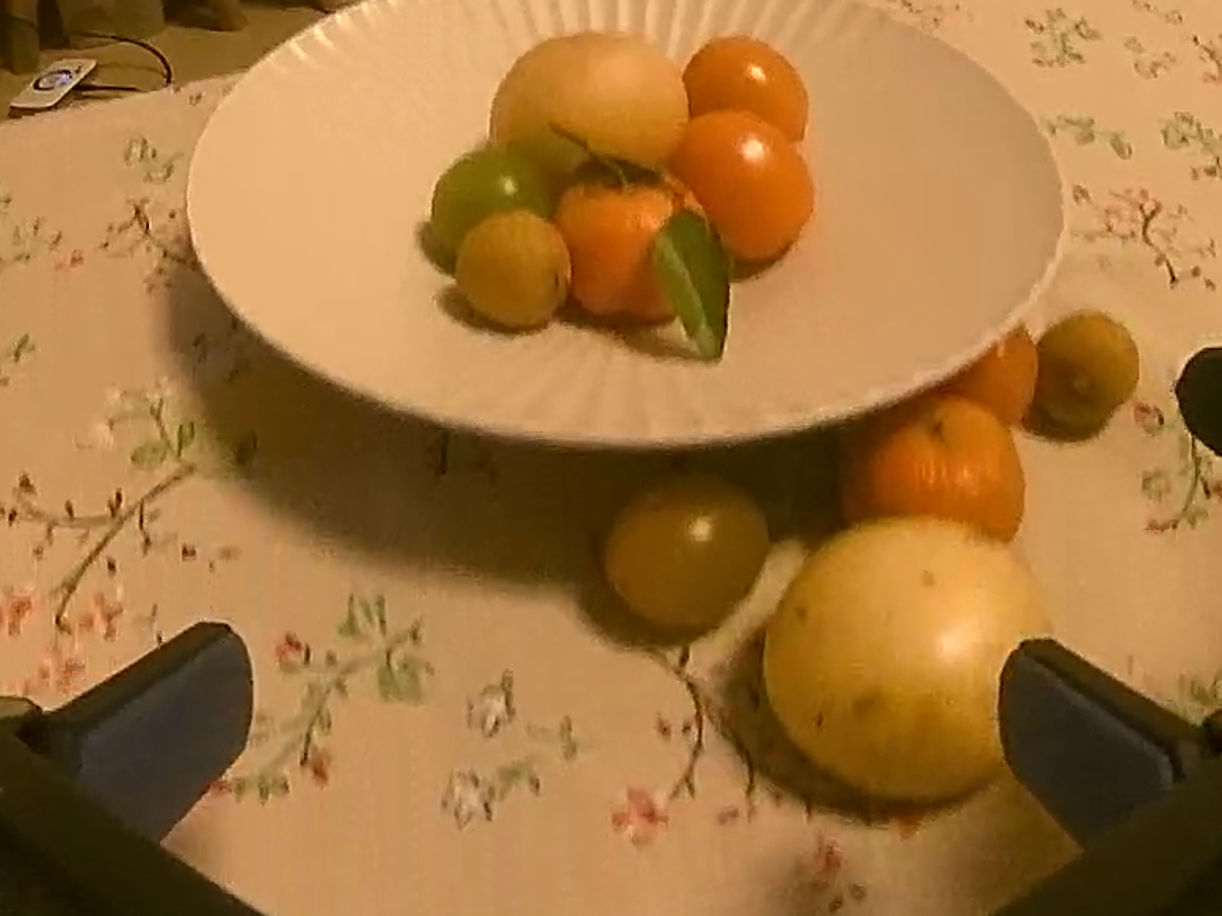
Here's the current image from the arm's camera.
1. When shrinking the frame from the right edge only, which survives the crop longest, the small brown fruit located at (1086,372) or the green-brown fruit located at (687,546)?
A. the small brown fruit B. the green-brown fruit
B.
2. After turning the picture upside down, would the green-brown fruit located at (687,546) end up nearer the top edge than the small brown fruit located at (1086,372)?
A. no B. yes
B.
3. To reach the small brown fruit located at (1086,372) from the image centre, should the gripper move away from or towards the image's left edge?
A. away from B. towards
A.
